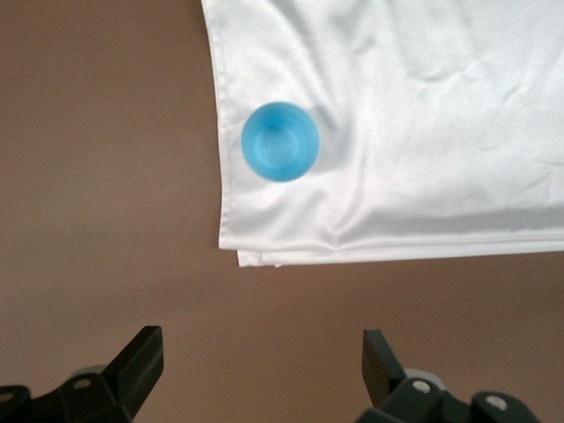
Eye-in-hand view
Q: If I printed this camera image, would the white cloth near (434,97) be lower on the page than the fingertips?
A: No.
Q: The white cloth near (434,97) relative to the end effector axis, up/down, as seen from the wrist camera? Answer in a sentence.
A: Jog 17.7 centimetres up.
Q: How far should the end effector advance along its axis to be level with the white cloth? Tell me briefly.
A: Around 24.3 centimetres forward.
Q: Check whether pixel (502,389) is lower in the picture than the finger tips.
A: Yes.
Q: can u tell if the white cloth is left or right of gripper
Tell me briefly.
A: My answer: right.
